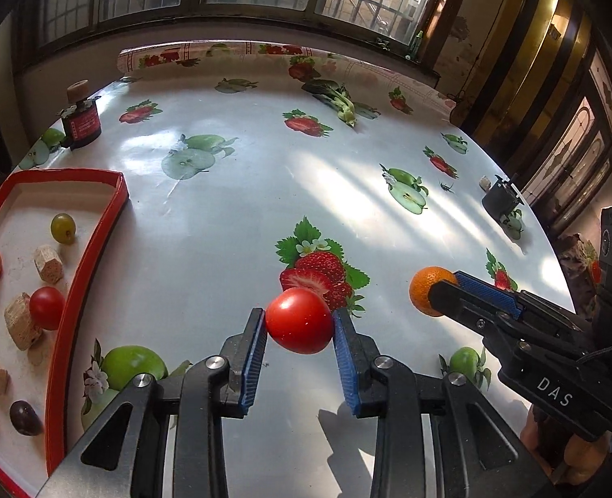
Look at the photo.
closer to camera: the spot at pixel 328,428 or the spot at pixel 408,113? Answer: the spot at pixel 328,428
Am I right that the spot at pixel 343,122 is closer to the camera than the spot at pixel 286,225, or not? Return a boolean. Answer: false
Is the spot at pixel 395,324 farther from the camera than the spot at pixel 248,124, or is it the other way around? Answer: the spot at pixel 248,124
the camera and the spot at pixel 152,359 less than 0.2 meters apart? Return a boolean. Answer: true
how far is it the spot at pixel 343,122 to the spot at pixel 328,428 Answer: 0.422 meters
